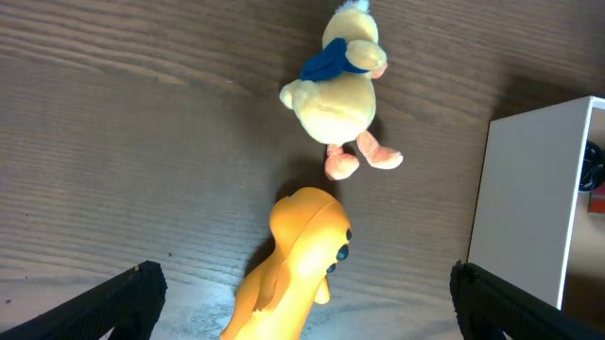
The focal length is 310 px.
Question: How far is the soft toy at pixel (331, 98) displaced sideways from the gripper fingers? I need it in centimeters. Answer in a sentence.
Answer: Lining my fingers up with the soft toy at pixel (331, 98) takes a sideways move of 2.1 cm to the right.

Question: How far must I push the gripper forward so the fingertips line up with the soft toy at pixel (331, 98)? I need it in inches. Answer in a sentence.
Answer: The soft toy at pixel (331, 98) lies ahead of the gripper tips, along the gripper axis, by 6.5 in.

